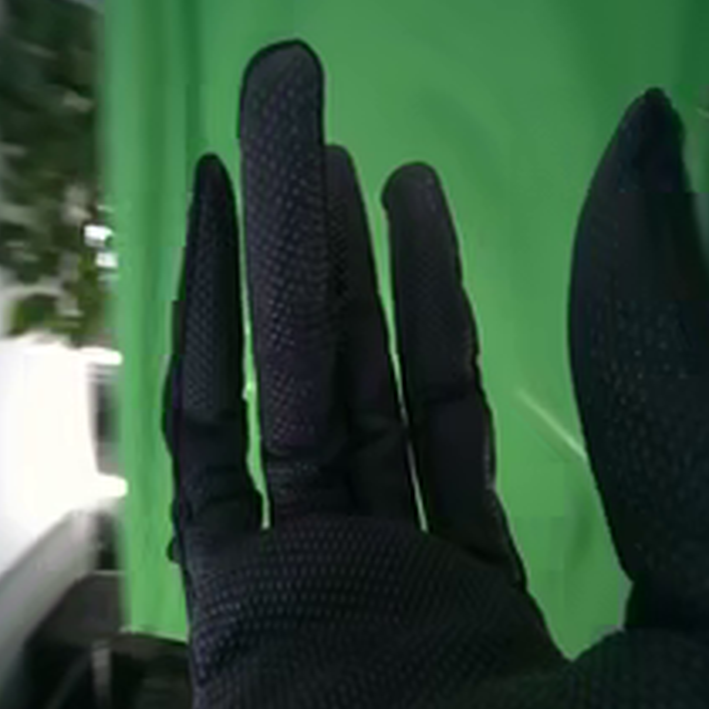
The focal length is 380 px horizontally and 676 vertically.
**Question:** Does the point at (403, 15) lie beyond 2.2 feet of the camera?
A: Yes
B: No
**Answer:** A: Yes

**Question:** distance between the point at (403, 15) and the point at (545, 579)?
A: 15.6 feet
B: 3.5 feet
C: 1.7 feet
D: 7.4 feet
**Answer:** B: 3.5 feet

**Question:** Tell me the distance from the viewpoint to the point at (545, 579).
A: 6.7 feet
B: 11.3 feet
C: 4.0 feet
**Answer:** C: 4.0 feet

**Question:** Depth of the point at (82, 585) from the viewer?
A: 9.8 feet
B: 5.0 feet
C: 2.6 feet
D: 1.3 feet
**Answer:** A: 9.8 feet

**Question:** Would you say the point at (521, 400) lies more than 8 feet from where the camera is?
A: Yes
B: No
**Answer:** B: No

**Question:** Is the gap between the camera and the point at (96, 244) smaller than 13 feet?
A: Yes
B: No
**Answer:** A: Yes

